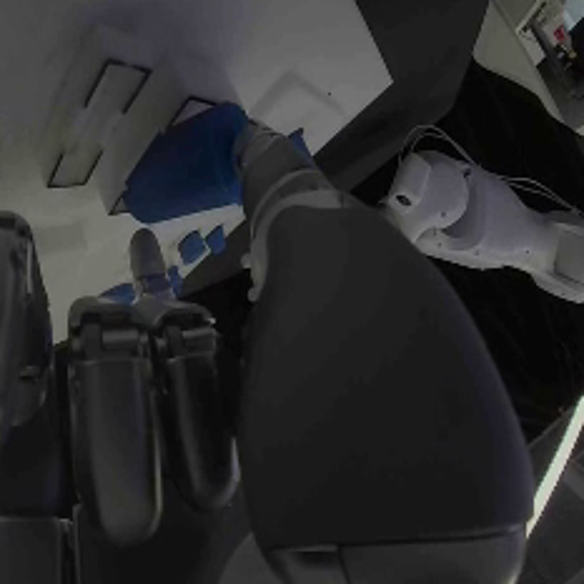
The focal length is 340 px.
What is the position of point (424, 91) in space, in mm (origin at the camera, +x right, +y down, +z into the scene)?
(171, -196, 379)

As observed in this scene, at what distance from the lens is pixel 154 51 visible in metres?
0.098

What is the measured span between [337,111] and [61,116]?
218mm

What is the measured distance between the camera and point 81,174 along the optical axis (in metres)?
0.112

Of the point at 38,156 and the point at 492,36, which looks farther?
the point at 492,36

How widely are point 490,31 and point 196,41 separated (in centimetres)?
158.8

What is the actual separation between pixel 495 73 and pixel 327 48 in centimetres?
137.8

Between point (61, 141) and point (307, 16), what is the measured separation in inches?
4.57

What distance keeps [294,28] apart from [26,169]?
128mm

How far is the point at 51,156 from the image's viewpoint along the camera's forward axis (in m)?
0.097

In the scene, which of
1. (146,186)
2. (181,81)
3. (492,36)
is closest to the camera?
(181,81)

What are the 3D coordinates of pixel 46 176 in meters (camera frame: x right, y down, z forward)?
(-0.091, -0.034, 0.101)

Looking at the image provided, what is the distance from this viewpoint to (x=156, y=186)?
126mm

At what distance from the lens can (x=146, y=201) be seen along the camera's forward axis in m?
0.131

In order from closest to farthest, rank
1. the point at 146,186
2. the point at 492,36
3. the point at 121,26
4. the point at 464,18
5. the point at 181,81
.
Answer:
1. the point at 121,26
2. the point at 181,81
3. the point at 146,186
4. the point at 464,18
5. the point at 492,36

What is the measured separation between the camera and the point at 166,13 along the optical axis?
9.1cm

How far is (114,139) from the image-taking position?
0.109 m

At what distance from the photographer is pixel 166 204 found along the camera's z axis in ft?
0.430

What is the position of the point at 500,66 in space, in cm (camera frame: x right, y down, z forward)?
(89.7, -72.9, 116.0)

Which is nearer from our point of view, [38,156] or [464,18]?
[38,156]

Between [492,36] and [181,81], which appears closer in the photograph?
[181,81]

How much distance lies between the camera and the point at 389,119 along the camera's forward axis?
395 millimetres

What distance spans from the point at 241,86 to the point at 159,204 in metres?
0.065
